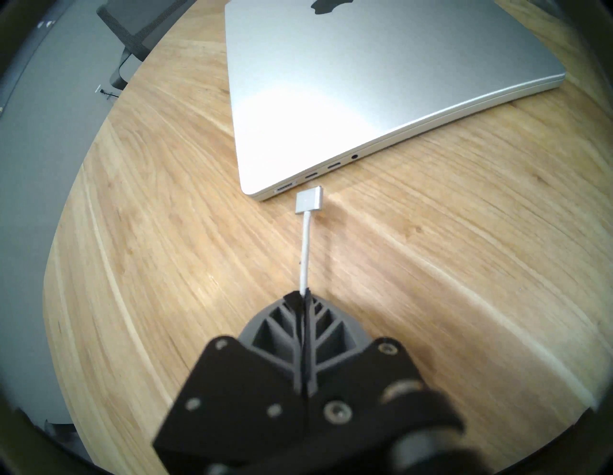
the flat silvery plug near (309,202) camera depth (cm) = 12.8
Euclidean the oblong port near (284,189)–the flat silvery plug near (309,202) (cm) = 2.9
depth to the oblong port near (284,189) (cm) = 15.0
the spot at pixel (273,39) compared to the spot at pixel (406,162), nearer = spot at pixel (406,162)
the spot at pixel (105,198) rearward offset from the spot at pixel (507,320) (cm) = 18.4
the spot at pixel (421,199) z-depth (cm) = 12.1
